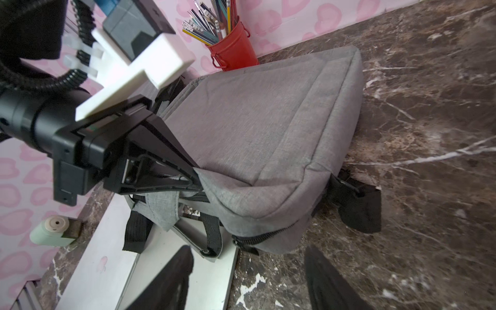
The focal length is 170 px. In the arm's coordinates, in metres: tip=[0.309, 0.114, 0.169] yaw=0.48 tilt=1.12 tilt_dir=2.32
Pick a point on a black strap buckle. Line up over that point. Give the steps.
Black strap buckle: pixel (357, 203)
Where the gripper would land: (310, 268)
Offset right in the picture ≈ 0.066 m
Offset up in the picture ≈ 0.041 m
Picture right, in the arm's axes = (cos(yaw), sin(yaw)) = (cos(0.48), sin(0.48)) = (0.887, 0.462)
Picture up, in the arm's axes = (-sin(yaw), cos(yaw)) = (-0.462, 0.887)
Move = offset right * picture right + offset up * picture up = 0.066 * (0.887, 0.462) + 0.041 * (-0.462, 0.887) = (0.040, 0.067) m
Goal = tip + move = (0.309, 0.114) + (0.040, 0.067) = (0.349, 0.181) m
Distance to move = sqrt(0.040^2 + 0.067^2) = 0.078 m
Lined up before moving (within 0.02 m)? 0.078 >= 0.02, so no
